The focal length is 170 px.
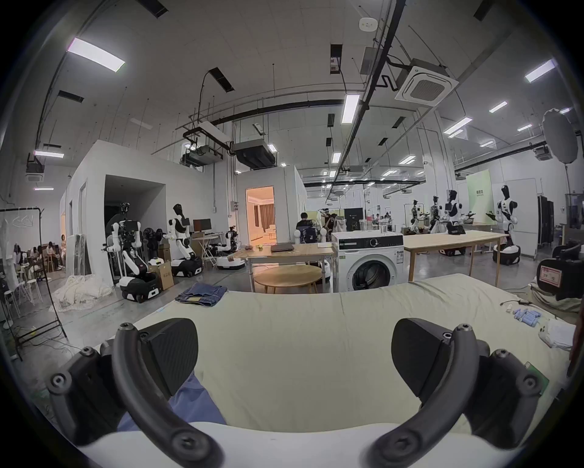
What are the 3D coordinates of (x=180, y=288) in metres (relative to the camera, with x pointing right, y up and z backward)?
(-1.888, -0.917, -2.463)

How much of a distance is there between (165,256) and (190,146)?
3.371 metres

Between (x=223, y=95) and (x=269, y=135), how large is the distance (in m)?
3.274

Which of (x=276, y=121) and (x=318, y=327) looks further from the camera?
(x=276, y=121)

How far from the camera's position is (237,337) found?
0.579 meters

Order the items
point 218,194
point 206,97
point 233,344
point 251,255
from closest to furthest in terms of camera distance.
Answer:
point 233,344 → point 251,255 → point 206,97 → point 218,194

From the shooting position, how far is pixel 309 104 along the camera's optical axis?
3.197 metres

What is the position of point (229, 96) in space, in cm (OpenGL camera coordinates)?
(-200.7, 441.1, -417.2)

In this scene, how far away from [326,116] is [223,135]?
14.302 ft

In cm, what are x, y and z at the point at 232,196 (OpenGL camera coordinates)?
(-223.6, 143.2, -616.3)

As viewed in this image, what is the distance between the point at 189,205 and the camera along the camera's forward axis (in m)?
4.825

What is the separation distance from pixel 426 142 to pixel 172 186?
887.0 centimetres

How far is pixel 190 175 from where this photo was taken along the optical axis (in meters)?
4.868

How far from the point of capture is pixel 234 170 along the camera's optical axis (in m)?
6.206

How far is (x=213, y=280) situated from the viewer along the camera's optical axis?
2.972 m

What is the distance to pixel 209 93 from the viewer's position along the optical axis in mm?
3831

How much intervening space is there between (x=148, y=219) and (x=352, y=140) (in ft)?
23.081

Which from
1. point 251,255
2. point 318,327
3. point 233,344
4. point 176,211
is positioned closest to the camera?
point 233,344

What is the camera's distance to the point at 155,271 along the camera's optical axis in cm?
224.2

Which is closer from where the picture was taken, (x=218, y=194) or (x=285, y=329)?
(x=285, y=329)

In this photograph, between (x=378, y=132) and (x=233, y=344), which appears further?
(x=378, y=132)

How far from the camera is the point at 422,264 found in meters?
2.967

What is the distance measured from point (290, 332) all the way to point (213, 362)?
12.33 inches
